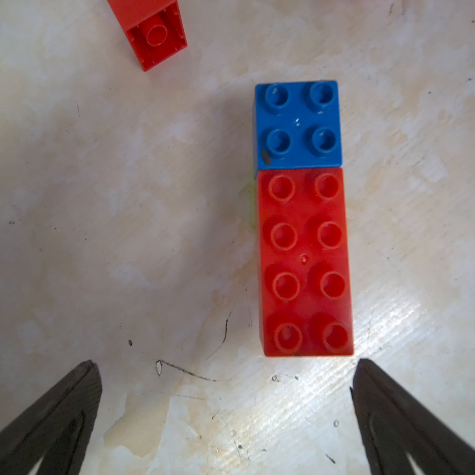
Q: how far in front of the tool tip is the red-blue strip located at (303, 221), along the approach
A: 2.7 cm
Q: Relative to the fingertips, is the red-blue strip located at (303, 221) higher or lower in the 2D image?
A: Higher
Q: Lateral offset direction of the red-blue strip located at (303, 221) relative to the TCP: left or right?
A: Right
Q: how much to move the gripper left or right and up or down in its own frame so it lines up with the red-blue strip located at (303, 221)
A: Right: 3.0 cm; up: 4.5 cm
